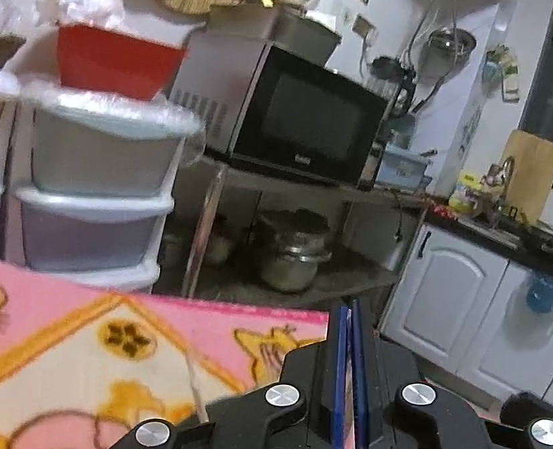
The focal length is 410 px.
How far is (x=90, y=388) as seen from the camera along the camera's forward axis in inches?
17.31

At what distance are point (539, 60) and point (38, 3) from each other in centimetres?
238.9

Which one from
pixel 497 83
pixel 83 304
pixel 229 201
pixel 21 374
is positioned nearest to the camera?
pixel 21 374

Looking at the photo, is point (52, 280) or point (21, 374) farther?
point (52, 280)

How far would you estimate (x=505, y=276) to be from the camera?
1.512 m

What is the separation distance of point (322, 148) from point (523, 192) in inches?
56.44

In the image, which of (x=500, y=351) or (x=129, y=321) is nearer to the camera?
(x=129, y=321)

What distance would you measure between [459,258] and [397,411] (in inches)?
68.85

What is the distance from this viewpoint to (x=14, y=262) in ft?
2.208

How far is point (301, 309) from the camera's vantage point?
1250 mm

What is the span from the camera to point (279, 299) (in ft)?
3.939

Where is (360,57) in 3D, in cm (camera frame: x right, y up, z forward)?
(33.8, 70.7, 160.9)

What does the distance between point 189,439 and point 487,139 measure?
2.375 meters

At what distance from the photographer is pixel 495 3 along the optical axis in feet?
5.728

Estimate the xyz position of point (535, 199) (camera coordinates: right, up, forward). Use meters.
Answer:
(1.335, 0.128, 1.829)

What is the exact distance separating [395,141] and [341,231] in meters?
0.601

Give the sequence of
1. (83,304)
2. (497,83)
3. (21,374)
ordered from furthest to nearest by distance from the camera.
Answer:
(497,83) > (83,304) > (21,374)

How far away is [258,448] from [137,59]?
0.741 metres

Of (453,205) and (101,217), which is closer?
(101,217)

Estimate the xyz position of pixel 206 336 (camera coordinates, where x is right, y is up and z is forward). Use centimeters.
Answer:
(-11.6, -17.9, 64.2)

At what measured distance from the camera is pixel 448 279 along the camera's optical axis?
1675 mm

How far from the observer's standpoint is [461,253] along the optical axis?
5.368 ft

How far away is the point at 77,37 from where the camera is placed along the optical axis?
621 millimetres
